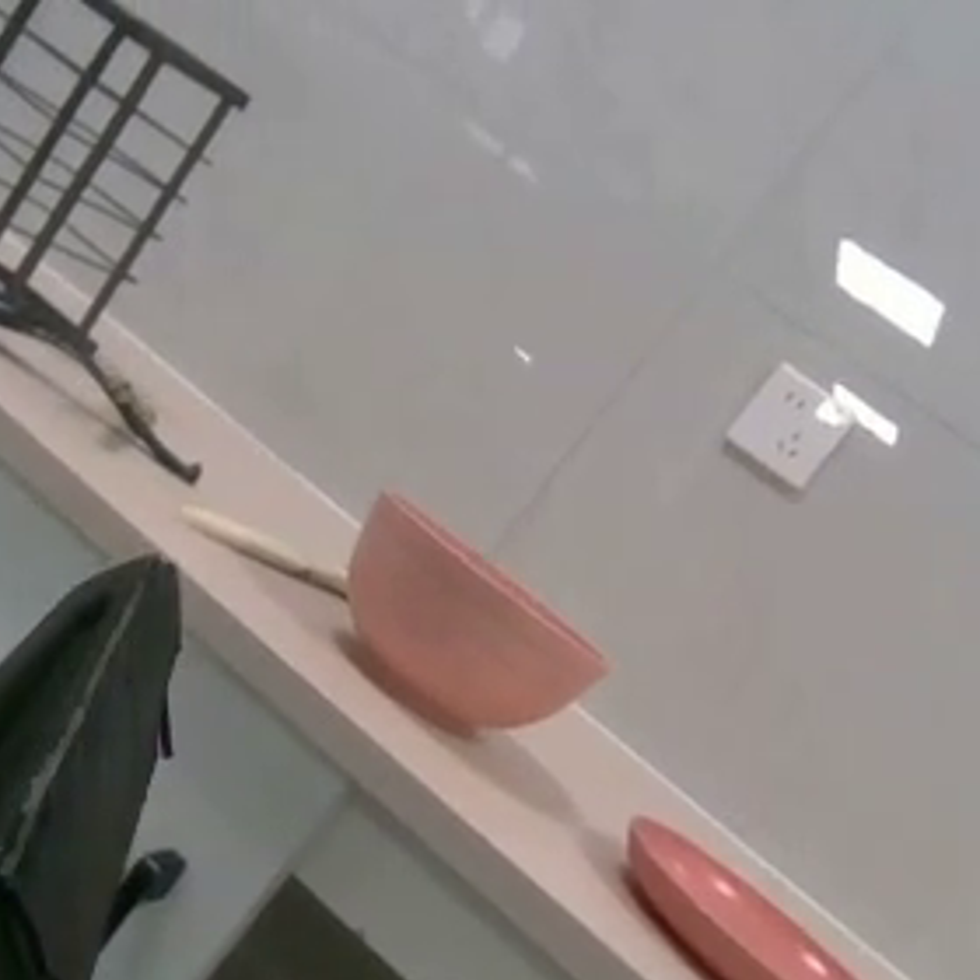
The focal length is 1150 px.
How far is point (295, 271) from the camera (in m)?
1.139
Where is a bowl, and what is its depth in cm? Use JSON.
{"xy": [463, 645], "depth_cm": 53.8}
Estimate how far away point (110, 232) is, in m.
1.146
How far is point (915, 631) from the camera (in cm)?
96.9
